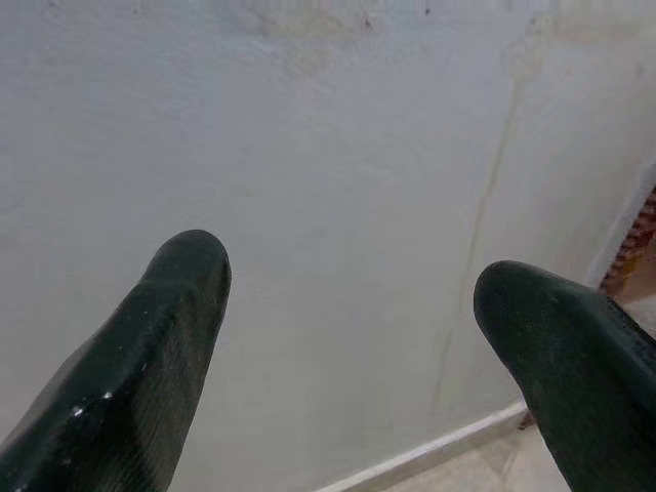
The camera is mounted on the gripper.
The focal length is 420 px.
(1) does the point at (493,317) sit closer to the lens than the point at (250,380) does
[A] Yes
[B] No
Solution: A
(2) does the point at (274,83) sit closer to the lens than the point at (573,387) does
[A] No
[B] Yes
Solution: A
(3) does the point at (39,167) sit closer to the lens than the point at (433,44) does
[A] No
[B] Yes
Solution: B
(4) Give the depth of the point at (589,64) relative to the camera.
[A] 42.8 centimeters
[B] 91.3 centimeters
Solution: A
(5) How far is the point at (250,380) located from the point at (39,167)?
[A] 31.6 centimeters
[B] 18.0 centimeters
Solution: A
